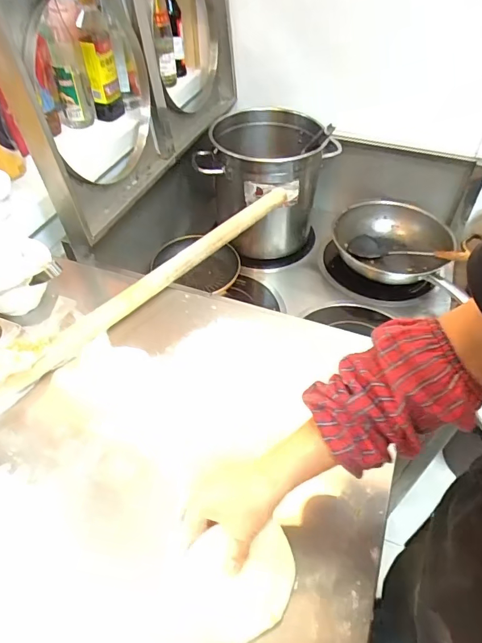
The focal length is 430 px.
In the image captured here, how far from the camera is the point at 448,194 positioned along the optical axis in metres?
1.265

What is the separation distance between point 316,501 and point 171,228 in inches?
39.99

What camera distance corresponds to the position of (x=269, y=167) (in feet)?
3.447

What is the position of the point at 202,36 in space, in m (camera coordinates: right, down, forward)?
(-0.104, -0.768, 1.168)

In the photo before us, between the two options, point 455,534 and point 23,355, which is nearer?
point 455,534

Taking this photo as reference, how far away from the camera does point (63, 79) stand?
3.039 feet

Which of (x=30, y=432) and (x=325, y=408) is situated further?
(x=30, y=432)

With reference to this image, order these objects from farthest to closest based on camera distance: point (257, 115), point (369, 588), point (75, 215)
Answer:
point (257, 115)
point (75, 215)
point (369, 588)

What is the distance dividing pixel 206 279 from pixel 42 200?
0.514 meters

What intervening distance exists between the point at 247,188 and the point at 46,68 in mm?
508

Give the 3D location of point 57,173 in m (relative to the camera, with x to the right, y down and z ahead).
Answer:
(-0.296, -0.238, 0.696)

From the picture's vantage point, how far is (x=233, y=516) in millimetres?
411

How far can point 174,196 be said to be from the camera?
1.325m

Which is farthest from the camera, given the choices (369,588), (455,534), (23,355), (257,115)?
(257,115)

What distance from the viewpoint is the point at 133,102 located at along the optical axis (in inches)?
43.27

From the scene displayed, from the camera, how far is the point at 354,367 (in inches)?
15.34

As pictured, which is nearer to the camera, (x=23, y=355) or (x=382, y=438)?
(x=382, y=438)

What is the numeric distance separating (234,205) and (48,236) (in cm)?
81.3

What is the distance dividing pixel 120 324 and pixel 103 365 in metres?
0.074

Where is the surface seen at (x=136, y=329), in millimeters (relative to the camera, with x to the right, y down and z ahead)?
(-165, 13, 679)

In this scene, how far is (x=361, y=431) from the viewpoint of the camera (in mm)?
364

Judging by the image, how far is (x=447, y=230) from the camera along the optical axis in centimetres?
128.1

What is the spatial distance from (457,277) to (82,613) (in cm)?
139.5
